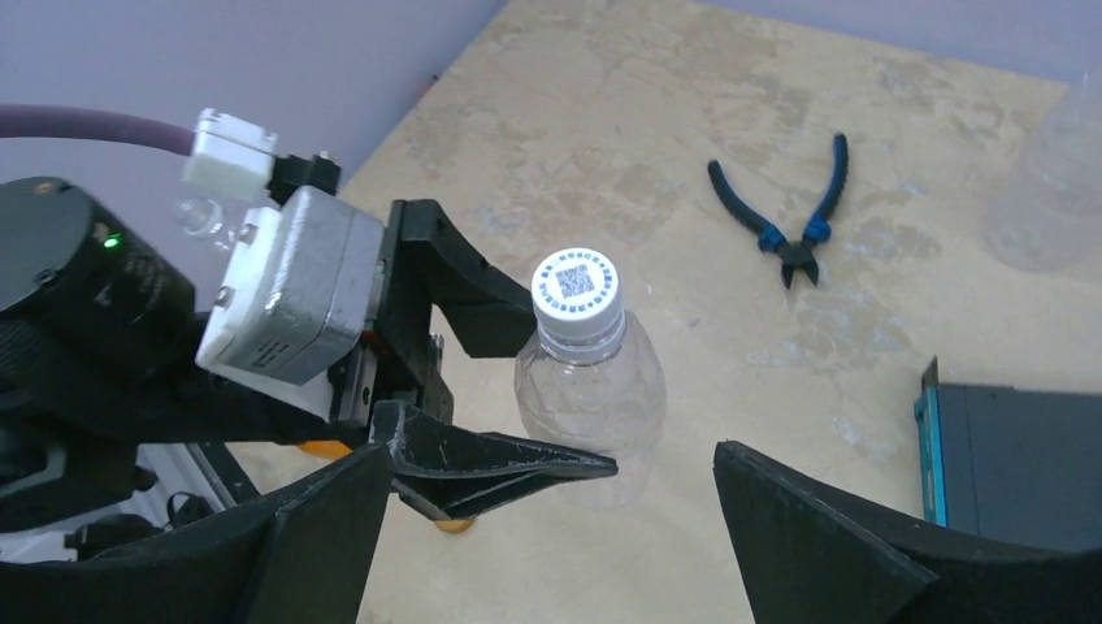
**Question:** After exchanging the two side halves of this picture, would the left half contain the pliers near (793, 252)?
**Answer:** yes

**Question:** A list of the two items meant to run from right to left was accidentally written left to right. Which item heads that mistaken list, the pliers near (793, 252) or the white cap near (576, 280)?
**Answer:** the white cap

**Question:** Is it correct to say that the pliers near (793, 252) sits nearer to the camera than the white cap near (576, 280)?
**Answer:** no

